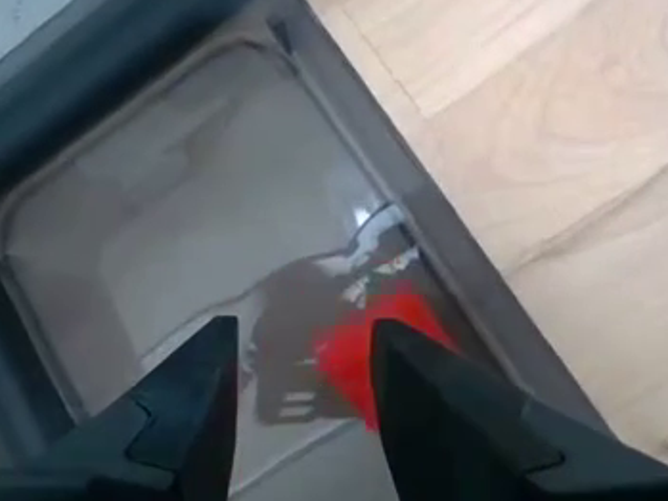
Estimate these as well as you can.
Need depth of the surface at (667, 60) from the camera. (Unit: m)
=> That's 0.179 m.
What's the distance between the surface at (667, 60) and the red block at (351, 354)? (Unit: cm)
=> Somewhere around 11.7 cm.
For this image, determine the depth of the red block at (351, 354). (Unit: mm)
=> The red block at (351, 354) sits about 185 mm away.
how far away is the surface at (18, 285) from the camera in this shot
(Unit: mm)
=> It's roughly 200 mm from the lens.
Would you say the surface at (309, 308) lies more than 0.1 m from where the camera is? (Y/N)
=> Y.
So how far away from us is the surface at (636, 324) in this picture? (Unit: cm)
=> 17.5 cm, roughly.
